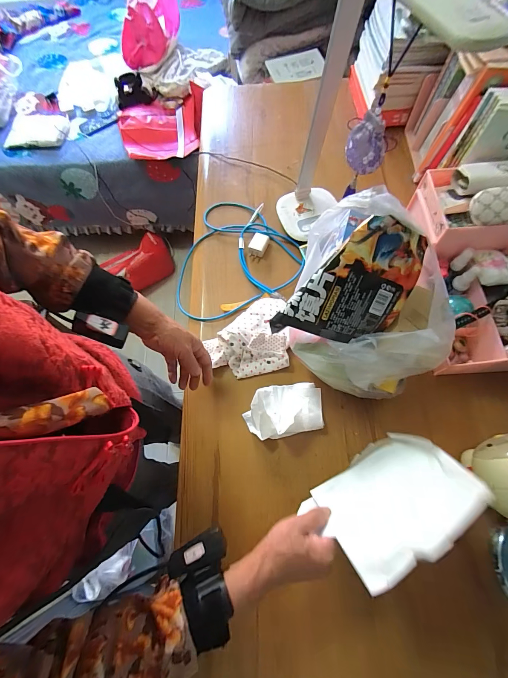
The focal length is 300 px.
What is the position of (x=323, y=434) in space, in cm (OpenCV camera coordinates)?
(13.0, 17.8, 55.8)

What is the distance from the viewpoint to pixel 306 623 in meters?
0.452

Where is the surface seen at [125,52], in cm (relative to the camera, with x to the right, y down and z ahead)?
(-55.6, -123.4, 129.1)

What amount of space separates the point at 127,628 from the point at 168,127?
1.480m

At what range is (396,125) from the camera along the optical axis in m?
0.832

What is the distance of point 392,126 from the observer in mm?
835

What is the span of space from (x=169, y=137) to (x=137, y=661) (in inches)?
57.79

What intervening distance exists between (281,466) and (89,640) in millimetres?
327

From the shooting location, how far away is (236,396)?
0.588m

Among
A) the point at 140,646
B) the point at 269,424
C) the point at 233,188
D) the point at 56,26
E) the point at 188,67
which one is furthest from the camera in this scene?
the point at 56,26

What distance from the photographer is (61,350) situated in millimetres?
263

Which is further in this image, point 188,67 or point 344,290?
point 188,67

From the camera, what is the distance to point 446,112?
0.685m

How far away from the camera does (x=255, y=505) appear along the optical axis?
1.667ft

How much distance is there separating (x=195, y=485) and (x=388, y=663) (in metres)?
0.368

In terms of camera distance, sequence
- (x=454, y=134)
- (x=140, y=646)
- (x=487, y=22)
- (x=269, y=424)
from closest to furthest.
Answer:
(x=487, y=22) → (x=140, y=646) → (x=269, y=424) → (x=454, y=134)

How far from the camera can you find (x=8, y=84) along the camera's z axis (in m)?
1.264

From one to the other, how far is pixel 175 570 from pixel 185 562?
1.4cm

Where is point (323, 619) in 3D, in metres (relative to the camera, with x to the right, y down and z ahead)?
(0.105, 0.422, 0.450)

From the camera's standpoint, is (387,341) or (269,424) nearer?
(387,341)

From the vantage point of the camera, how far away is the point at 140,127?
1.180m

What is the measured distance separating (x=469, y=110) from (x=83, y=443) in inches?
32.41

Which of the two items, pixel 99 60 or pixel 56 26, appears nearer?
pixel 99 60
